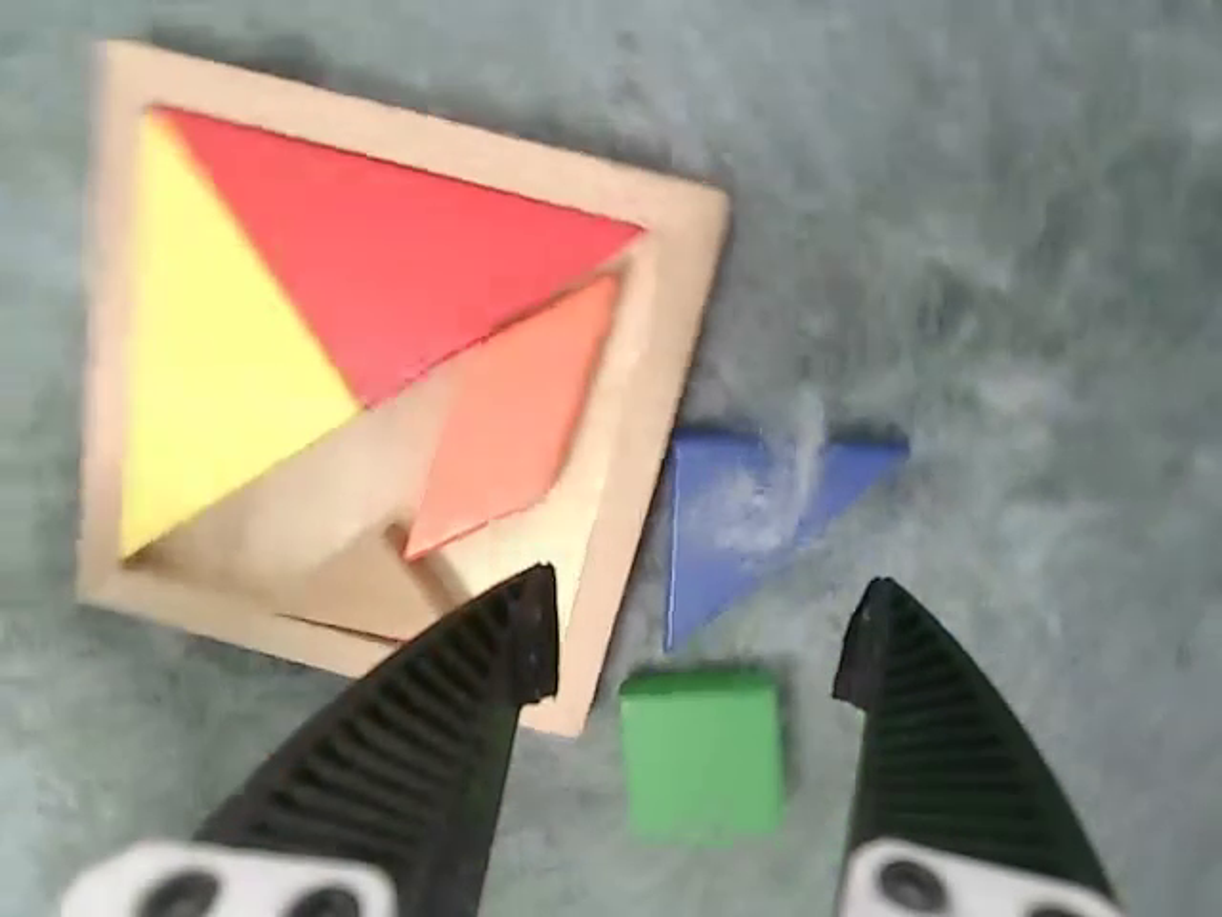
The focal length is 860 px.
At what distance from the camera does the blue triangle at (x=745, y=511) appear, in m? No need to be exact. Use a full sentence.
The range from the camera to the blue triangle at (x=745, y=511) is 0.19 meters.

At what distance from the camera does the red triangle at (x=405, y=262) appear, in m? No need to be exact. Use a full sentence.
The range from the camera to the red triangle at (x=405, y=262) is 0.17 meters.

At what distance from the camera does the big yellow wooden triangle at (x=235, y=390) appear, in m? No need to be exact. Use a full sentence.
The range from the camera to the big yellow wooden triangle at (x=235, y=390) is 0.18 meters.

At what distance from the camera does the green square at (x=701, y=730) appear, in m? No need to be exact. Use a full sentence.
The range from the camera to the green square at (x=701, y=730) is 0.20 meters.

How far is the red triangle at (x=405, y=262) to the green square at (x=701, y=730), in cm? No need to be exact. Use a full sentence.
Between the red triangle at (x=405, y=262) and the green square at (x=701, y=730), the distance is 12 centimeters.

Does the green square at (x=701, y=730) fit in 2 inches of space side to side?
Yes.

